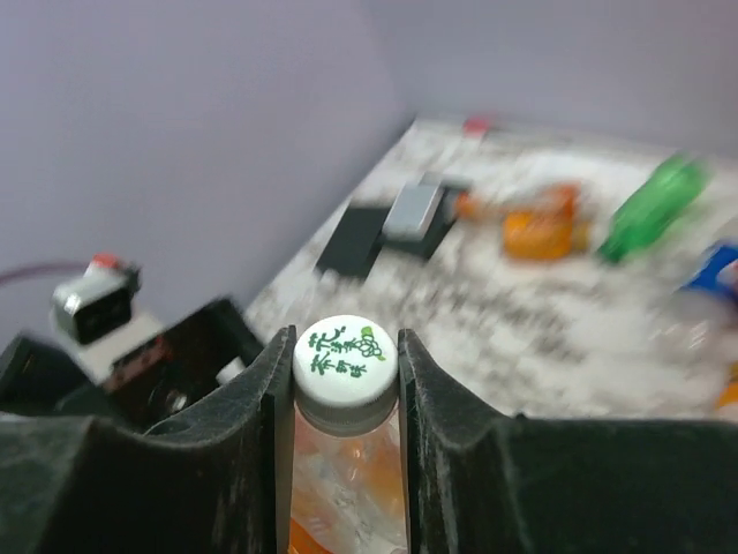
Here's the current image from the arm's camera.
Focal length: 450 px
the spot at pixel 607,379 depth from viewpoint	20.3 inches
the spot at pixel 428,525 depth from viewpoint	3.5 inches
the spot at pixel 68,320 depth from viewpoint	11.2 inches
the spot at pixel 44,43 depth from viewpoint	22.1 inches
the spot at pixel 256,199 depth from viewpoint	33.1 inches
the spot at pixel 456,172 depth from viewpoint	32.5 inches
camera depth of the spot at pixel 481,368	23.2 inches
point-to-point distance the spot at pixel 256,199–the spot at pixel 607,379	25.3 inches
